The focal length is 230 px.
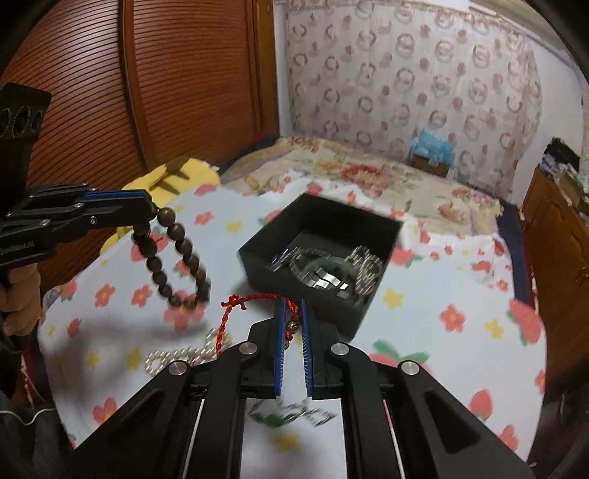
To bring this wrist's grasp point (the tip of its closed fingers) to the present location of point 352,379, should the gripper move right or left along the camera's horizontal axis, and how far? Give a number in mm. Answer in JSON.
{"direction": "right", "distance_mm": 18}

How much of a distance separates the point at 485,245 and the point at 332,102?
5.822 feet

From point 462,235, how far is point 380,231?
0.727 meters

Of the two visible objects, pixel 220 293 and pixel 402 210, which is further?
pixel 402 210

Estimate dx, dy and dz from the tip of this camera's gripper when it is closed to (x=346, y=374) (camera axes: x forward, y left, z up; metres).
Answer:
(-0.061, -0.017, -0.007)

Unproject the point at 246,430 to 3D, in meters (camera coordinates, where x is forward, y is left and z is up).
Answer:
(0.140, 0.039, -0.151)

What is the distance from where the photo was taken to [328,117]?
1859 mm

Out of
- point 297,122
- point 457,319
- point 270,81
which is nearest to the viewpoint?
point 457,319

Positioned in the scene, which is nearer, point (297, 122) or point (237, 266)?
point (237, 266)

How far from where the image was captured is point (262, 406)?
0.514ft

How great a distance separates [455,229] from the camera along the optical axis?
2.421 ft

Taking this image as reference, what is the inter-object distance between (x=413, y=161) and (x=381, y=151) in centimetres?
40.0

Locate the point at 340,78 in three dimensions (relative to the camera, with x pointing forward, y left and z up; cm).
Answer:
(154.1, -41.0, 148.3)

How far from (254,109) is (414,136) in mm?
1337

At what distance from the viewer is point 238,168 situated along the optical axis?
100.8cm

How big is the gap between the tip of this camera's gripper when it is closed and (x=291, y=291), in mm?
70

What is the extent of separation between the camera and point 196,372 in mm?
70

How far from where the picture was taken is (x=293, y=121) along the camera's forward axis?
2081 mm

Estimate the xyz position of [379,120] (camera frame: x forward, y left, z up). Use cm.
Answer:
(162.9, -74.4, 110.7)

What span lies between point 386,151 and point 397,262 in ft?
6.205

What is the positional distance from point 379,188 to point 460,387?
94.4 centimetres

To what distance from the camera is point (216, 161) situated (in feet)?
3.458

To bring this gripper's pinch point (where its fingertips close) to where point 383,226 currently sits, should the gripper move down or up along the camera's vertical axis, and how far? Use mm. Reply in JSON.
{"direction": "up", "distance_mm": 62}

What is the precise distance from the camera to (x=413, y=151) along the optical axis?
5.076 ft

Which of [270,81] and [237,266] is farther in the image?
[270,81]

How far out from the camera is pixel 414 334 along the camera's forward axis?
0.193 meters

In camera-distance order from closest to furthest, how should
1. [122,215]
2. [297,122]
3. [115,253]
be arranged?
[122,215], [115,253], [297,122]
